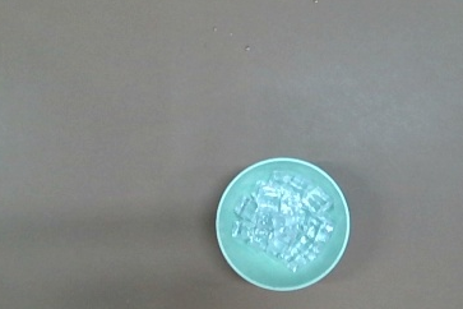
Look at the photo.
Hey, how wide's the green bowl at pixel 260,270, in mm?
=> 136mm
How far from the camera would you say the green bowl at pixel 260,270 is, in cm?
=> 52.5cm
